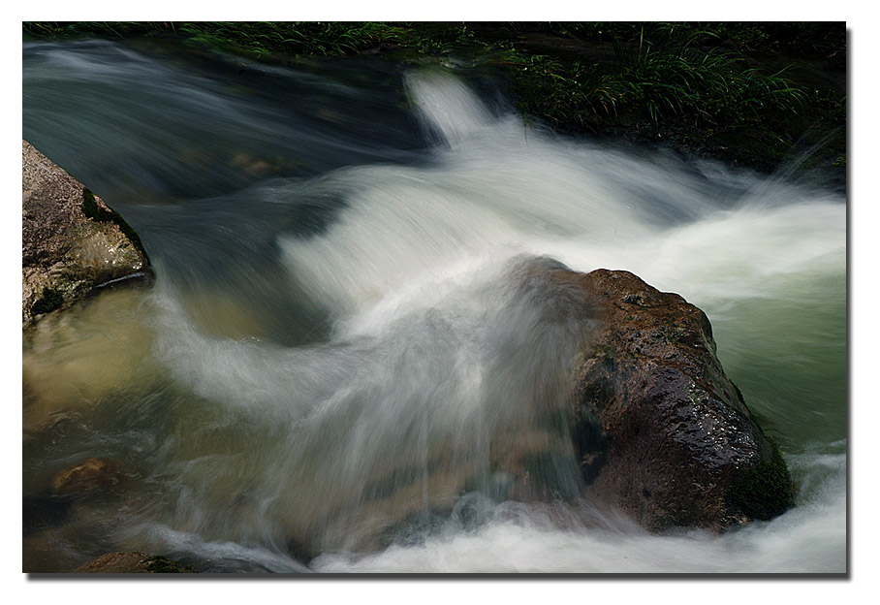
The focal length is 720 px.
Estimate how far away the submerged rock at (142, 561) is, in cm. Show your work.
Edges: (75, 570), (195, 570)
Physical span ≈ 34.8 cm
Span in pixels = 195 − 75 = 120 px
Depth = focal length × physical span / span in pixels = 720 × 34.8 / 120 = 208.8 cm
